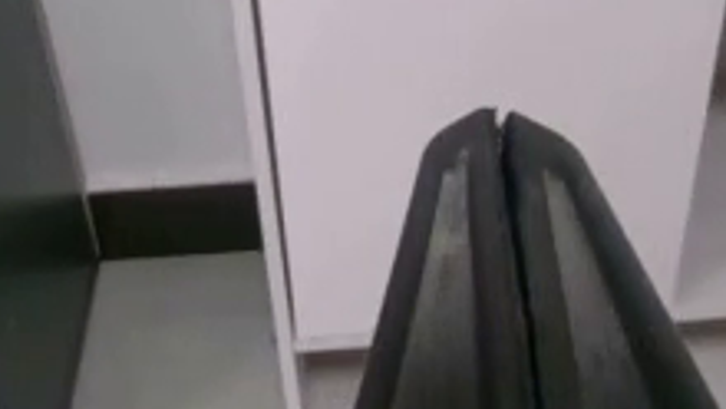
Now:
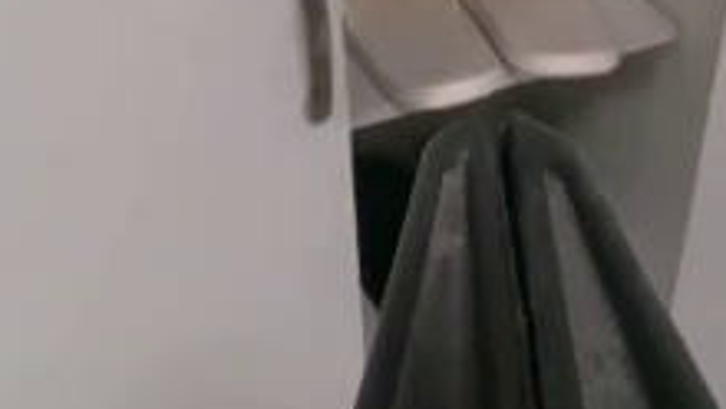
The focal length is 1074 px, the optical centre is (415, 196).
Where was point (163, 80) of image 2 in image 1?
out of view
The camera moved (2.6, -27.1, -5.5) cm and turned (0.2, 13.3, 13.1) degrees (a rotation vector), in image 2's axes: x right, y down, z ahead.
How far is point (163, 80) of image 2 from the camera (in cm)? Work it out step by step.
Match in image 1: out of view, so can't triangulate
Depth ≈ 46.0 cm
